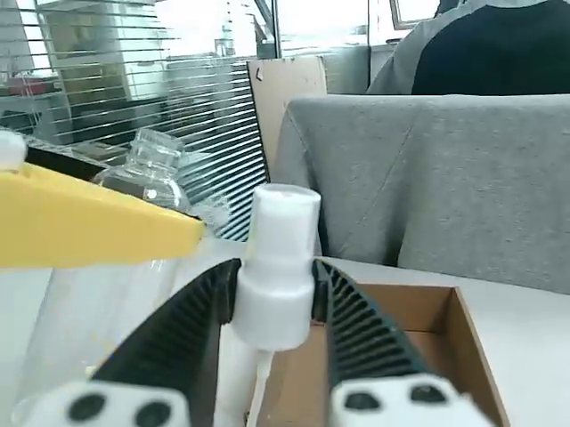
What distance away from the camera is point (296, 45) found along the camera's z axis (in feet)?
4.404

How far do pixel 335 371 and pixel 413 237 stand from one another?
413mm

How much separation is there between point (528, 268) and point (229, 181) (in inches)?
33.01

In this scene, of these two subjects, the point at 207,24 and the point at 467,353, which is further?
the point at 207,24

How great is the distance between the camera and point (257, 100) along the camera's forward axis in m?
1.071

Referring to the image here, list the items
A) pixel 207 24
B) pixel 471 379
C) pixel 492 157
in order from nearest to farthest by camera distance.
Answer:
1. pixel 471 379
2. pixel 492 157
3. pixel 207 24

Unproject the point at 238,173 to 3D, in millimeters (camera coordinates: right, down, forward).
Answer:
(-158, -114, 1155)

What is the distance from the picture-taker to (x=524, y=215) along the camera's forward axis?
40.3 cm

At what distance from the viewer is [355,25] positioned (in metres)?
1.728

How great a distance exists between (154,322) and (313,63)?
1.303m

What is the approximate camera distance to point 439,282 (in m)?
0.461

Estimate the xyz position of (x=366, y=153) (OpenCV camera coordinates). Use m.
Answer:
(0.086, -0.070, 0.469)

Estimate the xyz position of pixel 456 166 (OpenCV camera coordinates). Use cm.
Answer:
(16.9, -4.8, 41.5)

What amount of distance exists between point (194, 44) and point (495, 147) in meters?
0.779

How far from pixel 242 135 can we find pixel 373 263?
730mm

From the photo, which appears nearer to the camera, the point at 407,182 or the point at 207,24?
the point at 407,182

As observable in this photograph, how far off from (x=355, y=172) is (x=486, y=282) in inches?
7.69

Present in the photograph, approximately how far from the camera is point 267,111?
1115 millimetres

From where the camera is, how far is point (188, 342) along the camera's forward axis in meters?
0.091

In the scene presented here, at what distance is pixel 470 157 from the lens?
0.407 m

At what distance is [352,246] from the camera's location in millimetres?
536

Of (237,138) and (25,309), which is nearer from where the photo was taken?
(25,309)

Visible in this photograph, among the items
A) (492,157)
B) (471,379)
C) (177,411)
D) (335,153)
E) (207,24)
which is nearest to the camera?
(177,411)
